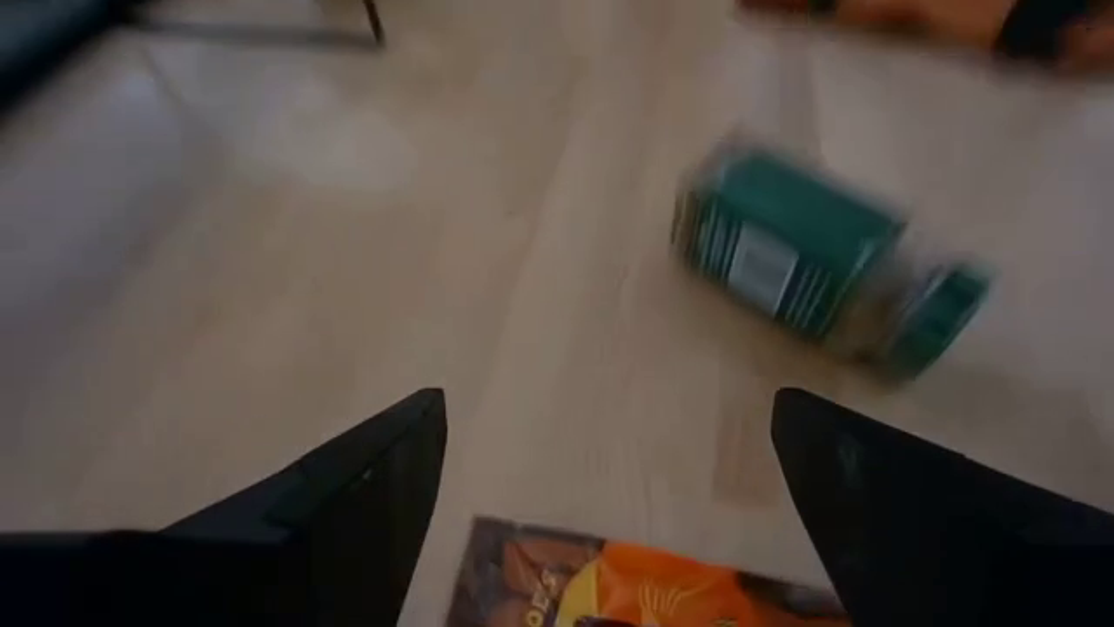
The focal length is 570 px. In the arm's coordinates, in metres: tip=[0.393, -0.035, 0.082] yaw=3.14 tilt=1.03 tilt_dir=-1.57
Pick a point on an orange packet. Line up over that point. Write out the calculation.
Orange packet: at (644, 584)
Where the gripper would land: (598, 544)
Offset right in the image ≈ 0.012 m
Offset up in the image ≈ -0.012 m
Image right, in the arm's axes = (cos(yaw), sin(yaw)) = (cos(3.14), sin(3.14)) = (-1.000, 0.002)
Image up, in the arm's axes = (-sin(yaw), cos(yaw)) = (-0.002, -1.000)
Move = offset right × image right + offset up × image up = 0.012 × (-1.000, 0.002) + (-0.012) × (-0.002, -1.000) = (-0.012, 0.012) m
New position = tip + move = (0.393, -0.035) + (-0.012, 0.012) = (0.381, -0.023) m
Length of the move = √((-0.012)² + 0.012²) = 0.017 m
Lined up before the move (within 0.02 m)? 0.017 < 0.02, so yes
